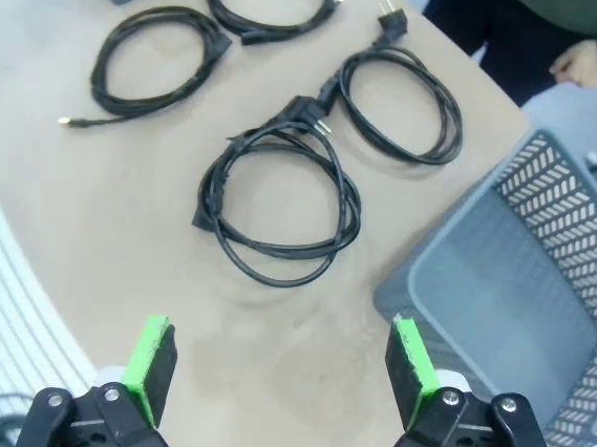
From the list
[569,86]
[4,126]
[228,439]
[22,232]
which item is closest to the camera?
[228,439]

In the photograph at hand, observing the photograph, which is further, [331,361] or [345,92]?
[345,92]

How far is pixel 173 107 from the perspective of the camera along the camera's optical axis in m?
0.40

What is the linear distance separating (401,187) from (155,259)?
0.27 metres

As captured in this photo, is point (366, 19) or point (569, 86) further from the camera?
point (569, 86)

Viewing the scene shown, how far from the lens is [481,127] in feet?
1.42

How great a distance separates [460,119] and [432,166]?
2.85 inches

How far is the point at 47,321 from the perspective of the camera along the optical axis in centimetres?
33.5

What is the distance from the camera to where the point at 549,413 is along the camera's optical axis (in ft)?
1.13

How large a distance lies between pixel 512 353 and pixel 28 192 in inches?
22.92

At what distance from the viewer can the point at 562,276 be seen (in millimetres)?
389

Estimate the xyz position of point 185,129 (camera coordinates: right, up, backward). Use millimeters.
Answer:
(-125, 103, -398)

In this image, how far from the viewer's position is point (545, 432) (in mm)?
333

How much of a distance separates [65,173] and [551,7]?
77.6 cm

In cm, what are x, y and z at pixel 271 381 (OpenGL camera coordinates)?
(-2.7, -15.0, -34.1)

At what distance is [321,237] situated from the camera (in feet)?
1.25

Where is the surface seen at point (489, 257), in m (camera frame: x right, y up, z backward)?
(0.212, -0.038, -0.386)

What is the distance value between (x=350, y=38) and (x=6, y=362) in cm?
58.2

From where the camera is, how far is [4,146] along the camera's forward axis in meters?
0.38

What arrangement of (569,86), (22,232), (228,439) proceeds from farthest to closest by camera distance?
(569,86), (22,232), (228,439)

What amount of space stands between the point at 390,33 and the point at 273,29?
148mm

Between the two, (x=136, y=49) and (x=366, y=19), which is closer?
(x=136, y=49)

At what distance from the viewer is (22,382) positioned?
32.4 centimetres
